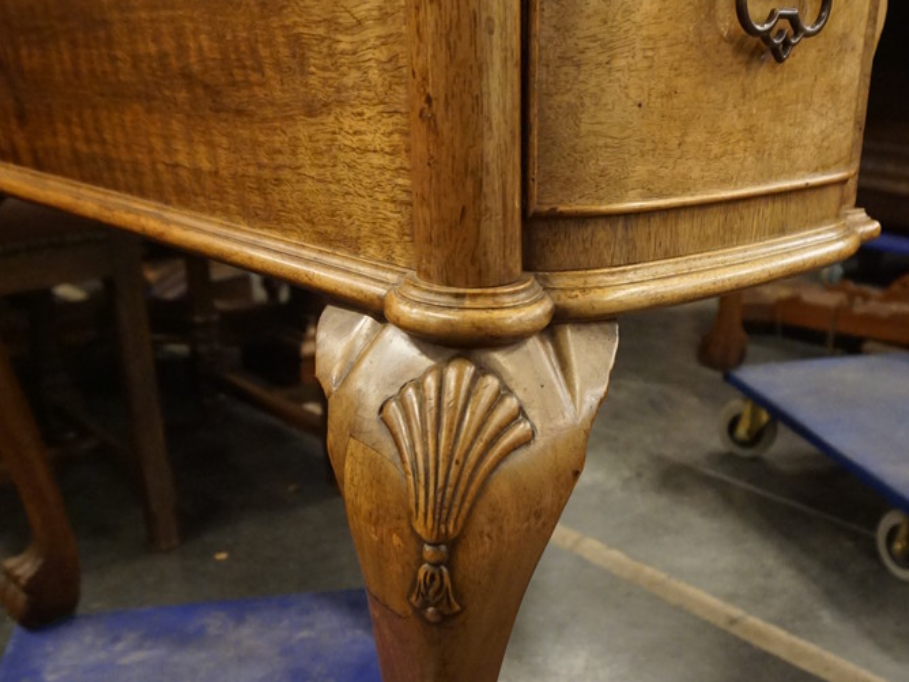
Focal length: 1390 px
Input: Can u tell how long the carved shell motif on knee is
Report lengths in centimetres.
Output: 10.1
Input: Find the depth of the wooden drawer seen at (681, 42). Report lengths in centimetres.
Output: 55.8
